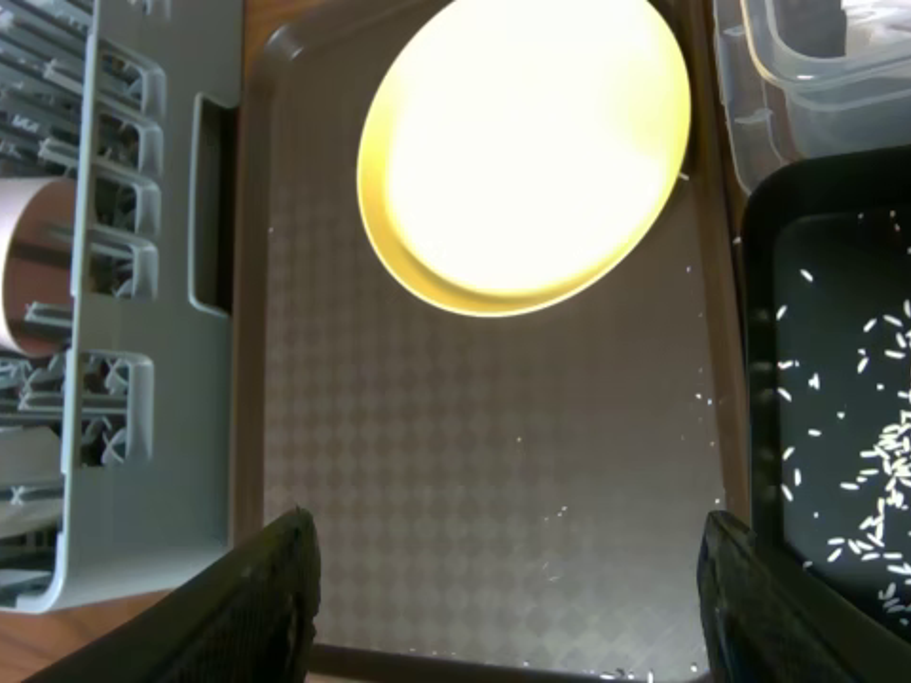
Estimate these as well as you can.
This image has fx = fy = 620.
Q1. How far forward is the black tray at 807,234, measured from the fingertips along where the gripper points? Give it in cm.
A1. 18.8 centimetres.

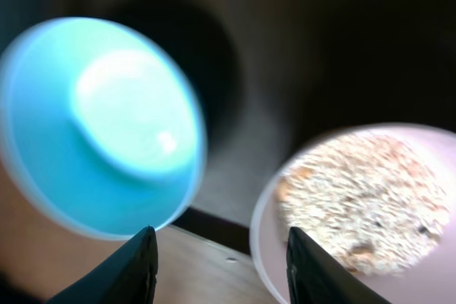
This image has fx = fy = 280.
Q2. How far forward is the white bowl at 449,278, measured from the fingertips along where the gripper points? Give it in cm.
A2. 3.4 centimetres.

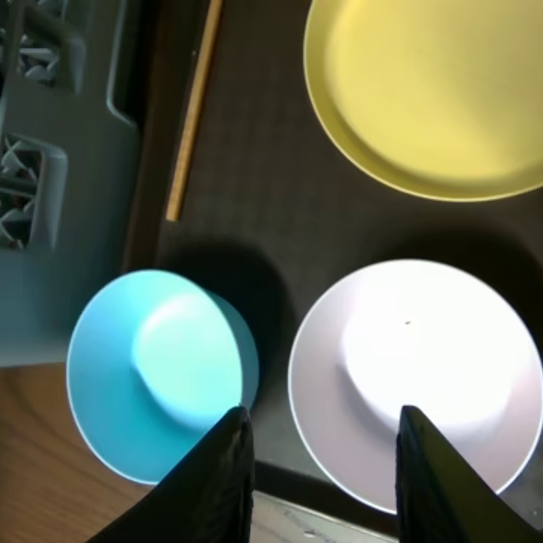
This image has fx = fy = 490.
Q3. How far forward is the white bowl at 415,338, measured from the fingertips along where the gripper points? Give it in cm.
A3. 16.0 centimetres.

